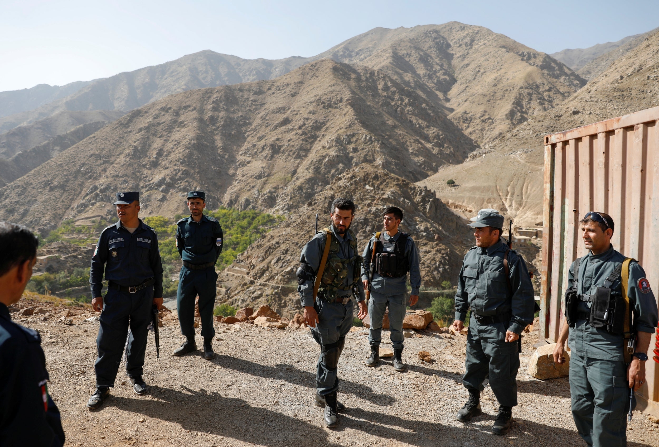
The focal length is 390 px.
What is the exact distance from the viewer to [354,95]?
54.0 meters

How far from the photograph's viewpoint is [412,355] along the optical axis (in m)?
5.30

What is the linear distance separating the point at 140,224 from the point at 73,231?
1669 inches

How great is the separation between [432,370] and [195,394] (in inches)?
111

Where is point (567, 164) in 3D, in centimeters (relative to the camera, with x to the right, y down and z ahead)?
(297, -74, 484)

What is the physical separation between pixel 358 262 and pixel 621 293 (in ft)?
6.62

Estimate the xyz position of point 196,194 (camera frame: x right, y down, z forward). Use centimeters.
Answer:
(-172, -38, 501)

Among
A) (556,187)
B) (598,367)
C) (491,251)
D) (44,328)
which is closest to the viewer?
(598,367)

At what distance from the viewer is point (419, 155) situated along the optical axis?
152 ft

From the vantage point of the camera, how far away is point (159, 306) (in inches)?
169

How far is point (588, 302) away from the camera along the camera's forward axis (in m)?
2.74

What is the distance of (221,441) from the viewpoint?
3336 mm

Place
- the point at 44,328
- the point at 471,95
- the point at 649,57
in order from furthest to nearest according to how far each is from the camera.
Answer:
the point at 471,95 > the point at 649,57 > the point at 44,328

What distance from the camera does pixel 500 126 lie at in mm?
58438

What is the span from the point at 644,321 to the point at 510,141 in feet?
148

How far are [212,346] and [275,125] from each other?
52.0 metres

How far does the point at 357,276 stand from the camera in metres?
3.68

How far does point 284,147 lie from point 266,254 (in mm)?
32637

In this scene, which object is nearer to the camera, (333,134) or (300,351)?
(300,351)

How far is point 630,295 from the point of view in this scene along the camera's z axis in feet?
8.44

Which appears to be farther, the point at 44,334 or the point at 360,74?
the point at 360,74

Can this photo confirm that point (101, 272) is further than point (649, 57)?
No

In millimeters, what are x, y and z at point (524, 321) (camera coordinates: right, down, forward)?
(1573, 788, 3121)
